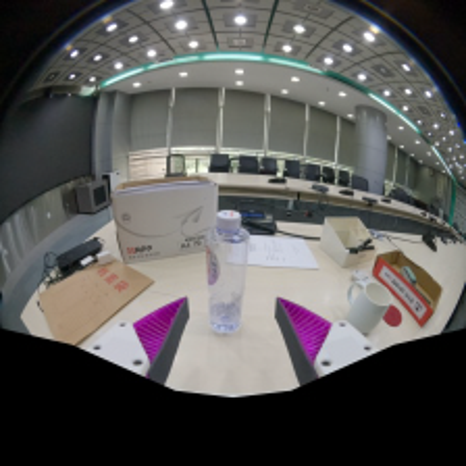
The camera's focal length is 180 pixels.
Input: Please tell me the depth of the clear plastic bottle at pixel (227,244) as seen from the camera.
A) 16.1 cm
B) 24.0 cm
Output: B
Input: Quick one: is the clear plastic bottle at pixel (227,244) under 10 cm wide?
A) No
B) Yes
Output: B
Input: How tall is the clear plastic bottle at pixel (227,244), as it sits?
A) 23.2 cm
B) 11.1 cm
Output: A
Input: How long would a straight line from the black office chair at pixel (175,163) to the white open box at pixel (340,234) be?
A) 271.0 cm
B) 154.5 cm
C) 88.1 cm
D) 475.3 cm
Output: D
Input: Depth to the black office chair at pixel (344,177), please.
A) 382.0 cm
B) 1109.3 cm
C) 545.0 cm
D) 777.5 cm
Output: C
